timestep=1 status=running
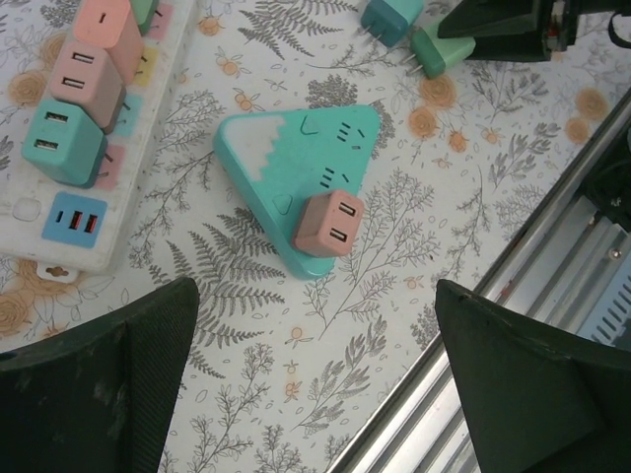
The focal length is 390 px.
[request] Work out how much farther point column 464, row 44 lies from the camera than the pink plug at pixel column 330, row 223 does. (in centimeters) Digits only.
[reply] 11.0
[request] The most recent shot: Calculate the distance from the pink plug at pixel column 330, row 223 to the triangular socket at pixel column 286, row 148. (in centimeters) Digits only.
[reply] 8.0
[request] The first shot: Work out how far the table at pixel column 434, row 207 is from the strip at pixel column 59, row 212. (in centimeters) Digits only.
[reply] 29.7
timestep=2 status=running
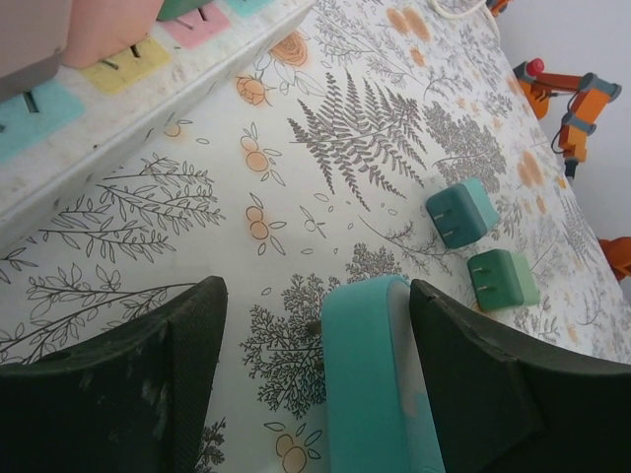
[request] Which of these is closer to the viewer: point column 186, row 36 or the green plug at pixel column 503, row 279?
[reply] point column 186, row 36
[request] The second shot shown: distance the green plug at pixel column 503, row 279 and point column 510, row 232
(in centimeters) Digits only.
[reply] 10.9
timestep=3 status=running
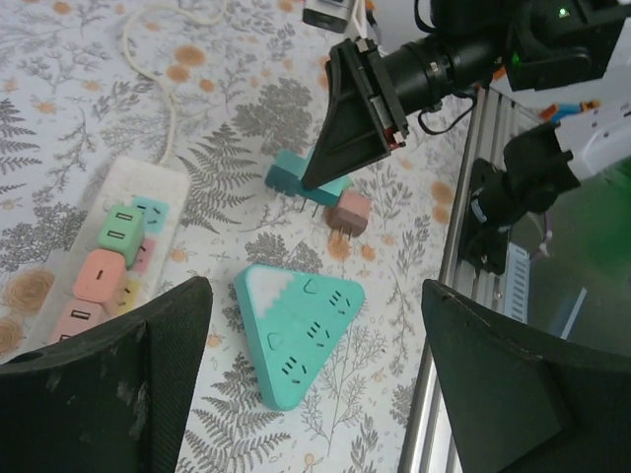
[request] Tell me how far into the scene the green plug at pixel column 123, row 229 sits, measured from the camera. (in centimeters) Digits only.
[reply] 31.5
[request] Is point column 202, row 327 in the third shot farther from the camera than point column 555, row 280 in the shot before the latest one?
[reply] No
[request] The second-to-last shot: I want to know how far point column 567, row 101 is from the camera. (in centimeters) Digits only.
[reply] 58.3
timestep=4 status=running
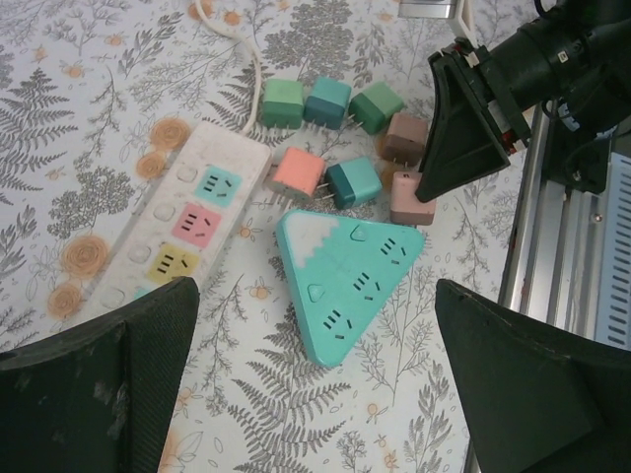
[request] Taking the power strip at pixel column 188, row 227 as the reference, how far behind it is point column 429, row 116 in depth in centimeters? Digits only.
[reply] 10.7
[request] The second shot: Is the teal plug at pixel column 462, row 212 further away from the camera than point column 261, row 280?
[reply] Yes
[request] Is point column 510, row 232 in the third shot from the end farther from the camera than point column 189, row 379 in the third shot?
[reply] Yes
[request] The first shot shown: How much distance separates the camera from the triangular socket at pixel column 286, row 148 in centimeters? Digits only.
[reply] 28.8
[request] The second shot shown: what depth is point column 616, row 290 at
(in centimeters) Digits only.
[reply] 51.0
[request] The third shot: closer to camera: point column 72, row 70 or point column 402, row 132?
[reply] point column 402, row 132
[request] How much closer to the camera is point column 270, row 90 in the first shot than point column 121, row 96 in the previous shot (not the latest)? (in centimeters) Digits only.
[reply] 11.9
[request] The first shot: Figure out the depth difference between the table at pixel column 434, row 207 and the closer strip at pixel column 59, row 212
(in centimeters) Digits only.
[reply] 9.0
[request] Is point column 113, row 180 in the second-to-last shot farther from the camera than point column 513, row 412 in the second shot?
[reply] Yes
